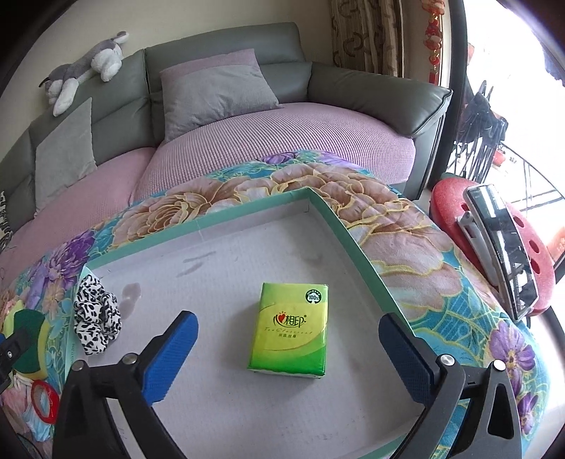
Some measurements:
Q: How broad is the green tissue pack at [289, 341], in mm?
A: Approximately 45 millimetres.
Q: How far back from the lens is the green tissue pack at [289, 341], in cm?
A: Approximately 12.5 centimetres.
